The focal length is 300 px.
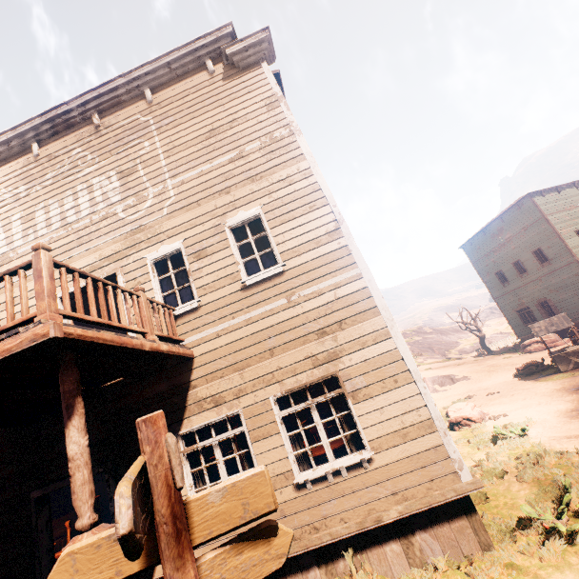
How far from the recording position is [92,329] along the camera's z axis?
397 cm

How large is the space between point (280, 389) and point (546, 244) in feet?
91.2

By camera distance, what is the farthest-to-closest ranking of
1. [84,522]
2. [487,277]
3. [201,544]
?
1. [487,277]
2. [84,522]
3. [201,544]

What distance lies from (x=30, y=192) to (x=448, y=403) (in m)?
20.2

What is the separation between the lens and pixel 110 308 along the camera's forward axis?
4.67 metres

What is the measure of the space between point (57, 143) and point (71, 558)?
10643 millimetres

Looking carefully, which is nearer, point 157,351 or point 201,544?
point 201,544

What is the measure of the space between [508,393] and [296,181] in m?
14.0

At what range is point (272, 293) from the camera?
6.39 meters

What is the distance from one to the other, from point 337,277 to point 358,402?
95.0 inches

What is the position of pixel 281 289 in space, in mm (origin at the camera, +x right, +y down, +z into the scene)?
(-168, -5, 6387)

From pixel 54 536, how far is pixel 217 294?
39.1 feet

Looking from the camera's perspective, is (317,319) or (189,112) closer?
(317,319)

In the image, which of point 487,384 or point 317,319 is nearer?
point 317,319

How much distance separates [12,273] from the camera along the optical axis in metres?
3.79

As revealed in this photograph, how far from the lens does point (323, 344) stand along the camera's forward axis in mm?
5910

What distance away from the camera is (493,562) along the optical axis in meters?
4.38

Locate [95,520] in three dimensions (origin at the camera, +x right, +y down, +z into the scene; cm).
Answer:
(-207, 247, 324)

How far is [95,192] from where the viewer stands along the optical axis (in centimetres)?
807

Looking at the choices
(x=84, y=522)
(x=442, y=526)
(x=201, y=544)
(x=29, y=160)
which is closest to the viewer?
(x=201, y=544)

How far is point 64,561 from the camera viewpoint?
1769 millimetres

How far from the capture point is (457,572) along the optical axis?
179 inches

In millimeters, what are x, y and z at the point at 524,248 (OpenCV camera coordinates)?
(19734, -3460, 25629)
